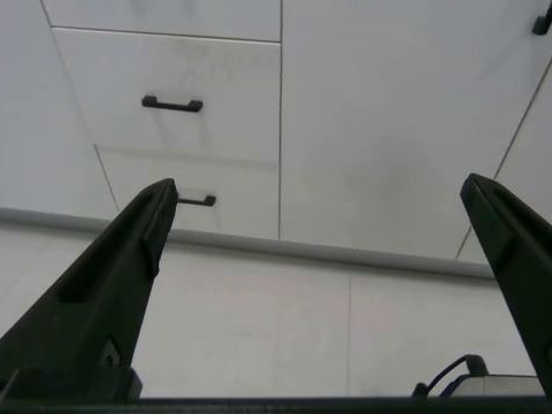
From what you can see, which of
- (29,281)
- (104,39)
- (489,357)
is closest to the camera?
(104,39)

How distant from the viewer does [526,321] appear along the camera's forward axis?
0.093 m

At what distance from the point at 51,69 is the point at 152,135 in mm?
194

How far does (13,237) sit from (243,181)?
658 mm

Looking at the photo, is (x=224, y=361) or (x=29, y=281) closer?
(x=224, y=361)

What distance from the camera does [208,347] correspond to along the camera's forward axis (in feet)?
2.513

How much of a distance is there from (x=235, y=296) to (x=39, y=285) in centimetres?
44.9

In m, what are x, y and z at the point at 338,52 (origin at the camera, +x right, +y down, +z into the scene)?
(0.094, -0.229, 0.560)

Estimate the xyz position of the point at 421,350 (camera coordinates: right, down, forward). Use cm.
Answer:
(29.7, 29.2, 75.2)

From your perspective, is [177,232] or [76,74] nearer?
[76,74]

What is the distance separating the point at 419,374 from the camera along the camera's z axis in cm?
71.8

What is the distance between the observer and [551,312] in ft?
0.271

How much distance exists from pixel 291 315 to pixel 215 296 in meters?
0.175

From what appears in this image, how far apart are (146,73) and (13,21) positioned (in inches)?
8.68

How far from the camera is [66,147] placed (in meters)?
0.780

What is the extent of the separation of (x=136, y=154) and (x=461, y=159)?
0.604 metres

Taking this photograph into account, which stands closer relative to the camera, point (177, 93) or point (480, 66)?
point (480, 66)

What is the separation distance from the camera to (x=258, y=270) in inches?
35.18

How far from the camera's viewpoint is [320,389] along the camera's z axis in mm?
703

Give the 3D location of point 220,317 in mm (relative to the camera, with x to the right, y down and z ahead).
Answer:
(-117, 237, 812)

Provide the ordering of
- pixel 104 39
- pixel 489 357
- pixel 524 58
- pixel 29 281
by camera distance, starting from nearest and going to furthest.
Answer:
pixel 524 58 → pixel 104 39 → pixel 489 357 → pixel 29 281

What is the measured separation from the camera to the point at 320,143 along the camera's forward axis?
0.663 metres

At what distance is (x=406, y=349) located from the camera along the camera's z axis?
0.755 metres
